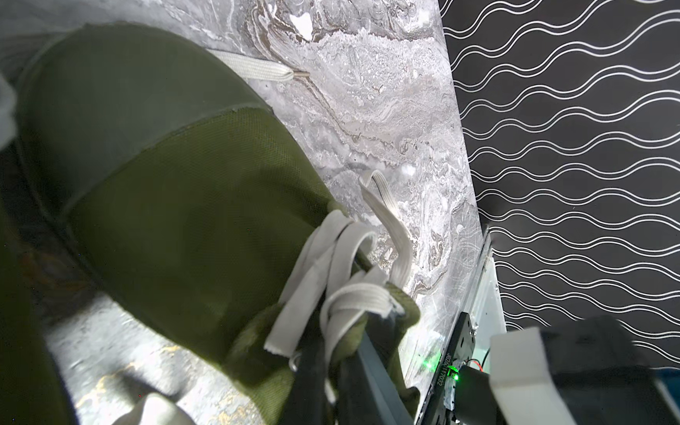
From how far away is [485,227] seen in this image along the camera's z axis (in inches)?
21.34

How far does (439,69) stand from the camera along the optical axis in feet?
1.199

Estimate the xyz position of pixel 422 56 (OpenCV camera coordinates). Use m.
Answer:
(0.105, -0.187, 0.327)

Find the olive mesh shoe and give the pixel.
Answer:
(177, 190)

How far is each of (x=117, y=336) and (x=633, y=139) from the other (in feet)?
1.859

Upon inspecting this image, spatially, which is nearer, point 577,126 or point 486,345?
point 577,126

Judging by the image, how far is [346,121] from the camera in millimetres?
218

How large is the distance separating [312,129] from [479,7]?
1.242 feet

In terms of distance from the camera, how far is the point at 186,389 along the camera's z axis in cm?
13.0

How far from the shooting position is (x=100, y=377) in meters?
0.106

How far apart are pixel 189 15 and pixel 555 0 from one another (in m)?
0.447

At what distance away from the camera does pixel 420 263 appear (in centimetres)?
32.0

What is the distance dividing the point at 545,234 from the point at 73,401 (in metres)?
0.616

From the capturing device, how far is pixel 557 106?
1.268 ft

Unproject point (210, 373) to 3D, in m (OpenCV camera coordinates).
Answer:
(-0.068, 0.079, 0.139)

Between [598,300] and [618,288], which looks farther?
[598,300]

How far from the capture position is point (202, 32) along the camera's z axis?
13.1 cm
